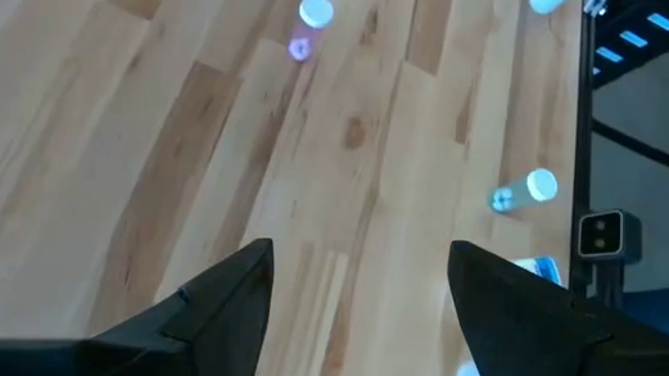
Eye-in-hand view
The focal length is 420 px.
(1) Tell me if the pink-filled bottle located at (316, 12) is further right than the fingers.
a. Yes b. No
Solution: b
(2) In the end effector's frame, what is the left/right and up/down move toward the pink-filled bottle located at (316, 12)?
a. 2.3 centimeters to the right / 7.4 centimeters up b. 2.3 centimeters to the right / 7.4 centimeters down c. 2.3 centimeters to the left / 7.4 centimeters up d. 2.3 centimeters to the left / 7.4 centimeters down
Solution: c
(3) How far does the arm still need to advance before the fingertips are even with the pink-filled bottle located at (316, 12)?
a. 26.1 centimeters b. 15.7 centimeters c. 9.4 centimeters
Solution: a
